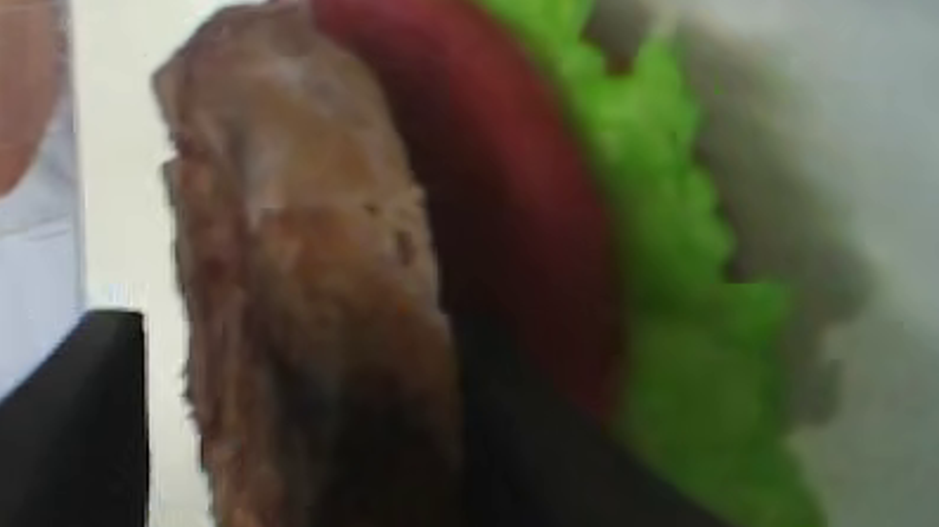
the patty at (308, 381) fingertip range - 1.8 centimeters
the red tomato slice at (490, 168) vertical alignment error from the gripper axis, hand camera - up 1.8 centimeters
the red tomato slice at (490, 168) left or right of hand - right
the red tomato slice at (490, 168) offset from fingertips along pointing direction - 1.2 centimeters
